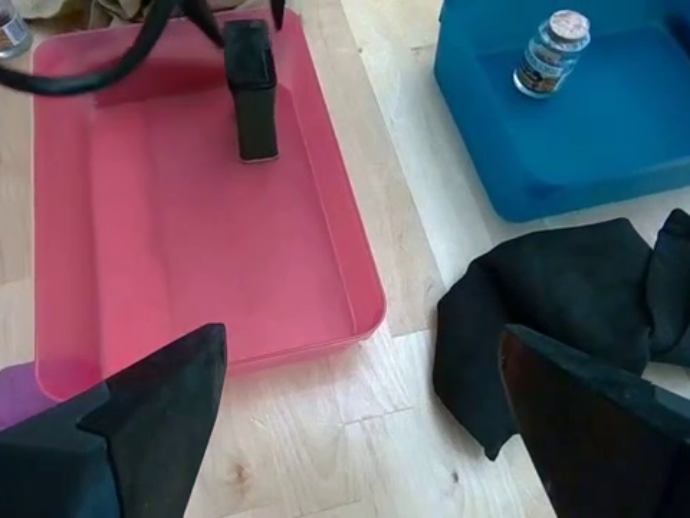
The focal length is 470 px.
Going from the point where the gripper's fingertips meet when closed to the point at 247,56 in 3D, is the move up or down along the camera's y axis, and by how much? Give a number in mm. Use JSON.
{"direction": "up", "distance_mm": 148}

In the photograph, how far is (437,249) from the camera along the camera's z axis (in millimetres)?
345

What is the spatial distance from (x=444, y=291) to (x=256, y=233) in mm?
141

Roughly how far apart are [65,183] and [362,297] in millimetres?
213

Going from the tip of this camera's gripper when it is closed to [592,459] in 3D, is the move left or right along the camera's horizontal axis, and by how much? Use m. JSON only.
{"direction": "right", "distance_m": 0.036}

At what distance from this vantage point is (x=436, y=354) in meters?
0.304

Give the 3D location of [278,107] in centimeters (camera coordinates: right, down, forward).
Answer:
(-5.6, -12.5, 38.2)

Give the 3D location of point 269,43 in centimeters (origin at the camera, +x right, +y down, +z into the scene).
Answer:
(-4.9, -13.9, 29.8)

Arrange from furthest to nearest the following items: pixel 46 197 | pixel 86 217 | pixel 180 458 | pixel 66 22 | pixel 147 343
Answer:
pixel 66 22
pixel 86 217
pixel 147 343
pixel 46 197
pixel 180 458

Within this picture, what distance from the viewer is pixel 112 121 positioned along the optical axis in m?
0.363

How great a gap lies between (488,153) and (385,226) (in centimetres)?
9.3

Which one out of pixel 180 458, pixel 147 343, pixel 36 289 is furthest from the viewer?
pixel 147 343

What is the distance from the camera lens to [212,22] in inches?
10.98

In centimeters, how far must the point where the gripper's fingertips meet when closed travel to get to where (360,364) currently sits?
20.4

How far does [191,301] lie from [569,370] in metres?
0.271

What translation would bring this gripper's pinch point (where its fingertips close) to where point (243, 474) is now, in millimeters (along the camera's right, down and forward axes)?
(-65, 110, 165)

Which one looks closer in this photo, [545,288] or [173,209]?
[545,288]

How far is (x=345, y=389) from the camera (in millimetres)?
299

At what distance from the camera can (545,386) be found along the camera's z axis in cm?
8.9

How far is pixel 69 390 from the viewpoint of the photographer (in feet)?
0.792

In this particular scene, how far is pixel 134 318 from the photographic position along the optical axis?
11.96 inches

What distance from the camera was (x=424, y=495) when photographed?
279 millimetres

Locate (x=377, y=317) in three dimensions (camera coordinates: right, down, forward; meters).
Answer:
(0.017, 0.032, 0.256)

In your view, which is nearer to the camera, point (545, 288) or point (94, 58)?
point (545, 288)

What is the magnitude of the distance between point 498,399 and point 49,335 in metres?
0.255

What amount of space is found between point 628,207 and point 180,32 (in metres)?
0.366

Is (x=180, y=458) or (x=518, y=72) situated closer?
(x=180, y=458)
